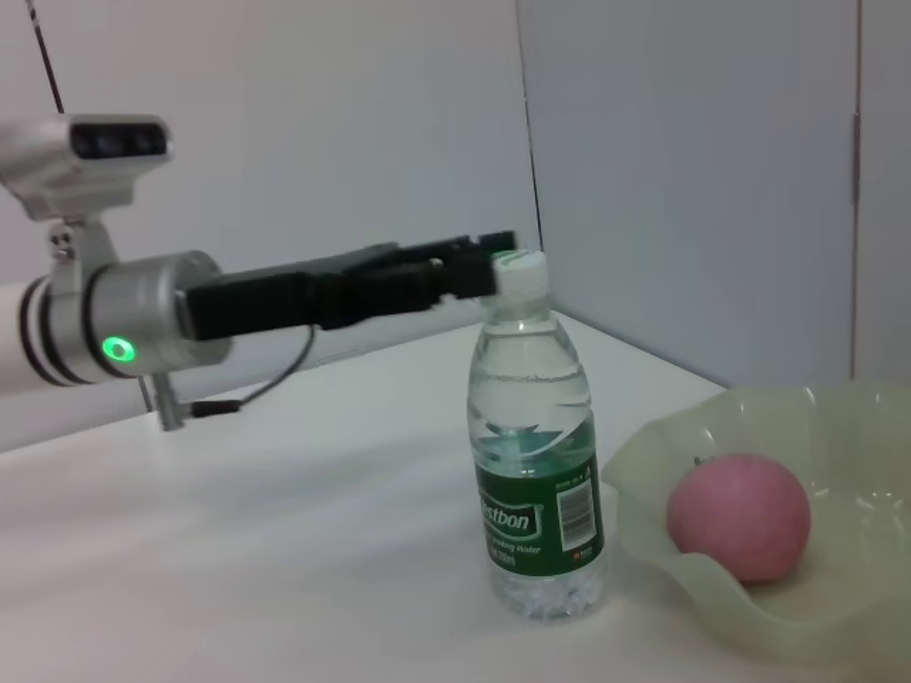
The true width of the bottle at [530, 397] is 6 cm.
